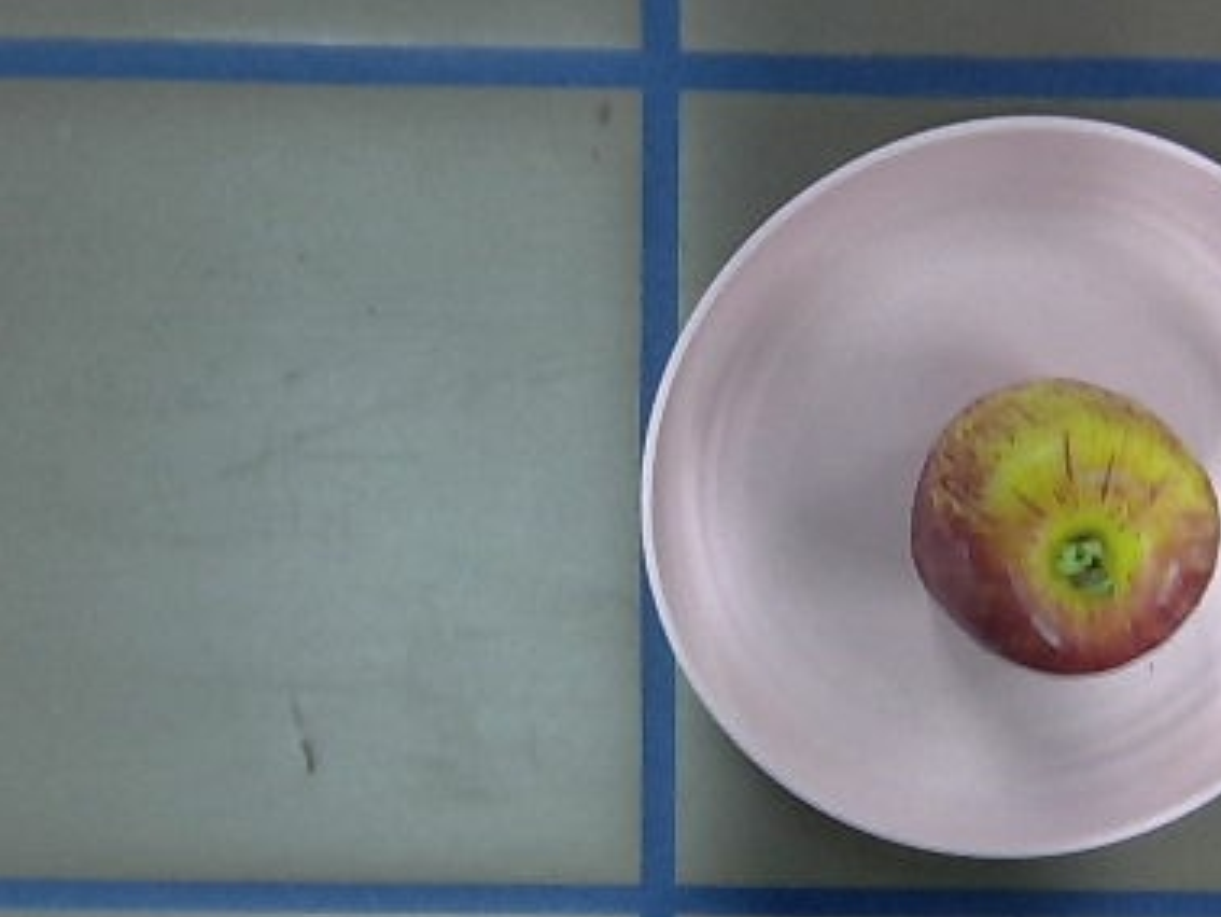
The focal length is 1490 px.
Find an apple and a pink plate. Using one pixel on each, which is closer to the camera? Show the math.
Apple: pixel (1067, 515), depth ~ 34.2 cm
Pink plate: pixel (980, 256), depth ~ 39.6 cm
Compare the depths: 34.2 < 39.6
Answer: apple
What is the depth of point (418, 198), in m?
0.397
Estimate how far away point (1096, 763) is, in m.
0.425
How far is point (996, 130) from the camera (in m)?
0.369
